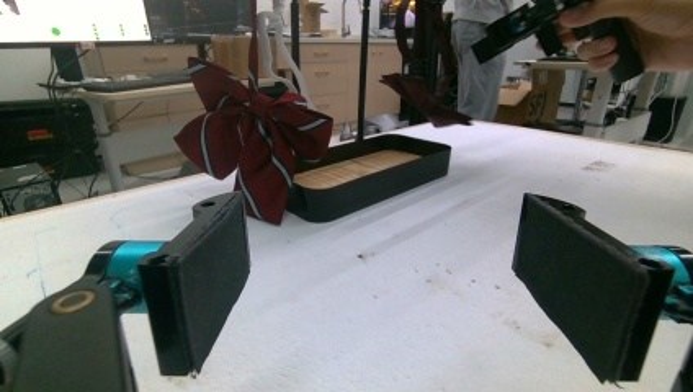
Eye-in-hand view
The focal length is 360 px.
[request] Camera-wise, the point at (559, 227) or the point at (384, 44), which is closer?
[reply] point at (559, 227)
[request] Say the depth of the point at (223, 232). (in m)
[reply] 0.084
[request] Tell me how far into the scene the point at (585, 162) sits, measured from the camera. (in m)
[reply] 0.443
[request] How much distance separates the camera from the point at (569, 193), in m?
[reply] 0.352
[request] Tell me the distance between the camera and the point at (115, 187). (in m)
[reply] 1.611
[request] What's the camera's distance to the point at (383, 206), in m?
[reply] 0.326
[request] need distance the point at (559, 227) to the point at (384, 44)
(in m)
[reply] 3.529
